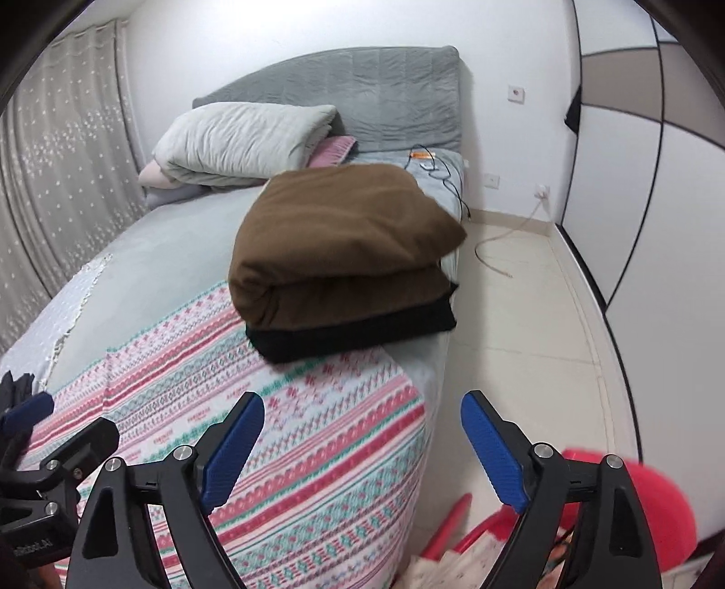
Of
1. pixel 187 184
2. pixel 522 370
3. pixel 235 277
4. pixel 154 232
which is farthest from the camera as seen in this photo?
pixel 187 184

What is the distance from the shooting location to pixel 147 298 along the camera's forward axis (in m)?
0.535

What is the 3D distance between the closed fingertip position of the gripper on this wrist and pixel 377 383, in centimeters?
20.7

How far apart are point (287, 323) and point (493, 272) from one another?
3.379 ft

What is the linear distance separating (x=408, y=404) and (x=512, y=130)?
4.670 ft

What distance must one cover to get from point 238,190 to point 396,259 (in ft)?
3.667

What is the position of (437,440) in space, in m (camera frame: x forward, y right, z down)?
(0.632, 0.189, 0.313)

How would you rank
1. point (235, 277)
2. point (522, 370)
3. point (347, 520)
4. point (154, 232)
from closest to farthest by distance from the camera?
1. point (347, 520)
2. point (235, 277)
3. point (522, 370)
4. point (154, 232)

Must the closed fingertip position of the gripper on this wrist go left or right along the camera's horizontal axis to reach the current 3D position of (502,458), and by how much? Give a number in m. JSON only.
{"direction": "right", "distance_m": 0.043}

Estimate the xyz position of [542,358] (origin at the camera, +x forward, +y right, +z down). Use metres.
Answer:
(0.753, 0.577, 0.135)

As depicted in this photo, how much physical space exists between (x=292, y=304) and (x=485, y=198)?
1.385m

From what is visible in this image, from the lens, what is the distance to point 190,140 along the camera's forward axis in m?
0.921

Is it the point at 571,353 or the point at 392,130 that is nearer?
the point at 571,353

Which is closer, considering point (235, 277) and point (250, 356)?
point (235, 277)

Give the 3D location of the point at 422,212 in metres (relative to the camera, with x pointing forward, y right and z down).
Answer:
(0.311, 0.072, -0.124)

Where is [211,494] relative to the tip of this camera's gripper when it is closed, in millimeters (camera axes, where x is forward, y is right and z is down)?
(-72, -43, 13)

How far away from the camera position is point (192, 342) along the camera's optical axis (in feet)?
1.340

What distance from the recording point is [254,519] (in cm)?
21.3

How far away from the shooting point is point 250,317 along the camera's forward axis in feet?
1.027

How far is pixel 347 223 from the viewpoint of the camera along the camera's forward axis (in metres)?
0.312

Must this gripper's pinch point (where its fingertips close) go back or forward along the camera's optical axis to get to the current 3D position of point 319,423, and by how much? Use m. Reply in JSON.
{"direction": "forward", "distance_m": 0.169}

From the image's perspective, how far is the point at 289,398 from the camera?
325 mm

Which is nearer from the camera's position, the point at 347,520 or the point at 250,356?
the point at 347,520

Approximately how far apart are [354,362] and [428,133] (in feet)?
3.952

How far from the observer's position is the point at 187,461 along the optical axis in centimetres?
6.2

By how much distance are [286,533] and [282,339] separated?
0.227m

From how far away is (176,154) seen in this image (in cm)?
93.6
